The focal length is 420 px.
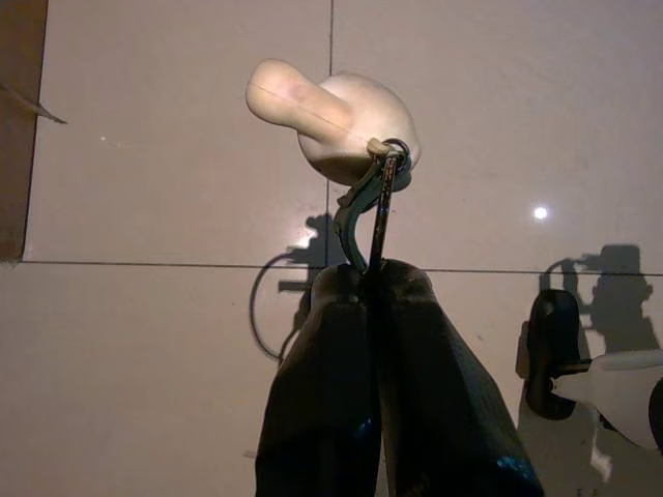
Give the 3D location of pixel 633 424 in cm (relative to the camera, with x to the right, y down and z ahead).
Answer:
(27.8, 16.4, 39.1)

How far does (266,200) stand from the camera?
61.7 cm

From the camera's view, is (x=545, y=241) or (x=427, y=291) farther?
(x=545, y=241)

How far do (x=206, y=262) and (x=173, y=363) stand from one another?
15.5 centimetres

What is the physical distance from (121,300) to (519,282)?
59.0cm

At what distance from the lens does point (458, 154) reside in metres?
0.634

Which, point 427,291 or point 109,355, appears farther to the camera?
point 109,355

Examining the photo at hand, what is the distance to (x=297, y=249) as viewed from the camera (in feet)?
2.035

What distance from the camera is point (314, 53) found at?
62.3 centimetres

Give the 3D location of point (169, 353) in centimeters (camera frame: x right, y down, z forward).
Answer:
(-24.4, 15.2, 60.7)

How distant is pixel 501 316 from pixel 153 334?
51.8 cm

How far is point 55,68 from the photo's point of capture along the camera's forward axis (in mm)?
595

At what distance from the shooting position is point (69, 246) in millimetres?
589

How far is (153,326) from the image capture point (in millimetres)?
606

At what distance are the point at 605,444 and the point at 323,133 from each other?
2.444 ft

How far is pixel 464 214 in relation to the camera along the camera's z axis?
0.633m

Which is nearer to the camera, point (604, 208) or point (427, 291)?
point (427, 291)
